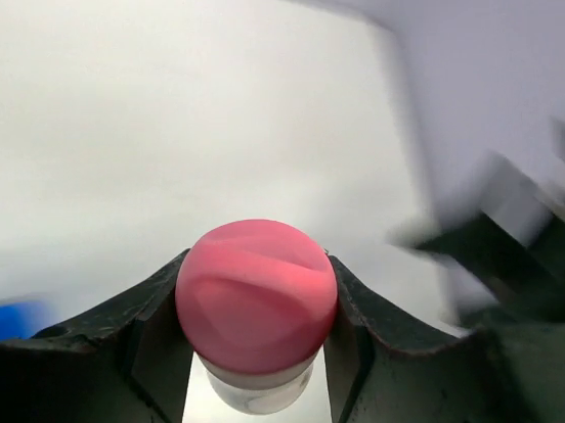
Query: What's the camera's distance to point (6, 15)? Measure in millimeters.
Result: Roughly 387 millimeters.
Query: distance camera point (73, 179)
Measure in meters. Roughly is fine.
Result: Maybe 0.40 meters.
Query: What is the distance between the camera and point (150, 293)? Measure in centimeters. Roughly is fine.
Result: 10 centimeters from the camera.
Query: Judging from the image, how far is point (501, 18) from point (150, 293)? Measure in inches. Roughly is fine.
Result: Roughly 36 inches in a straight line.
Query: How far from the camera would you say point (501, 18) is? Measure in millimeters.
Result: It's roughly 779 millimeters from the lens.
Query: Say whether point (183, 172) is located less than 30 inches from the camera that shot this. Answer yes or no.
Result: yes
